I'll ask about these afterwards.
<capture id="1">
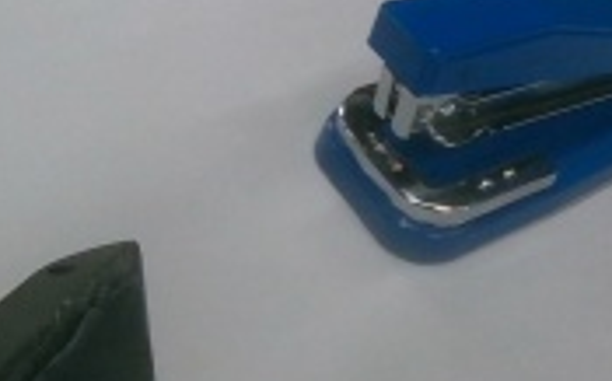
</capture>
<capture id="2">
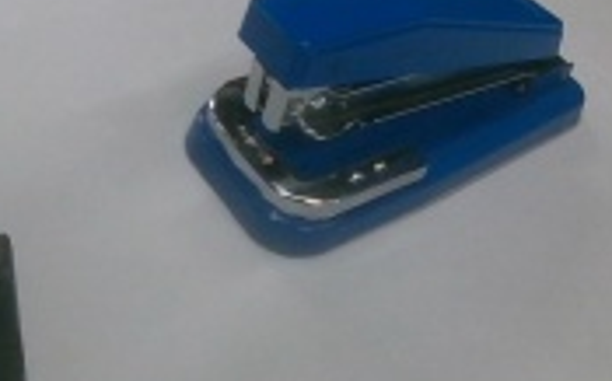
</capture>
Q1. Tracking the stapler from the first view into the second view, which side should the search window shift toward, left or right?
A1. Left.

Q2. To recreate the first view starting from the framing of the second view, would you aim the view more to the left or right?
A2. Left.

